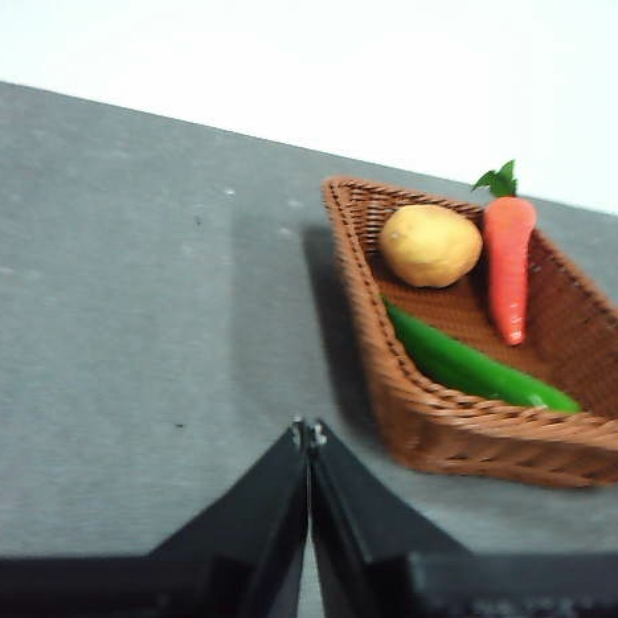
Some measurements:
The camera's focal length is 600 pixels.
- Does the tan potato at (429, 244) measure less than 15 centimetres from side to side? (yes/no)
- yes
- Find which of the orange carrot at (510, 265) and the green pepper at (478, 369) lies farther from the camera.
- The orange carrot is further.
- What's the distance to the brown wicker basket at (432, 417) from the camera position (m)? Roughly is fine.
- The depth is 0.26 metres.
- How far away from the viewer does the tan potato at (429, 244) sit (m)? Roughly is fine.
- I'd say 0.44 metres.
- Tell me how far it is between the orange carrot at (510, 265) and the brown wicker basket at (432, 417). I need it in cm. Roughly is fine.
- Just about 24 centimetres.
